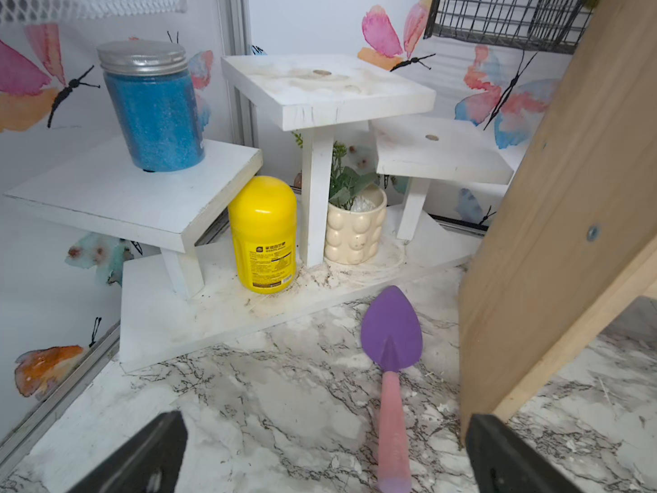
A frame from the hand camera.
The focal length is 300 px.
Q1. Making a collage where they overlap and the real depth order is kept, which of the blue jar or the purple trowel goes behind?
A) the blue jar B) the purple trowel
A1. B

Q2. If the blue jar and the purple trowel were slid sideways until both sat on one line of sight from the camera, which would be hidden behind the other, the blue jar or the purple trowel?
A) the blue jar B) the purple trowel
A2. B

Q3. In a mirror-image copy of this picture, where would the purple trowel be relative to the yellow bottle @ column 263, row 234: right or left?
A) left B) right
A3. A

Q4. If a caption for this image read 'the purple trowel is on the right, the blue jar is on the left', would the caption contain an error?
A) no B) yes
A4. A

Q5. If a finger tracing straight across the picture must touch the yellow bottle @ column 263, row 234 before the blue jar, does it start from the right or left?
A) left B) right
A5. B

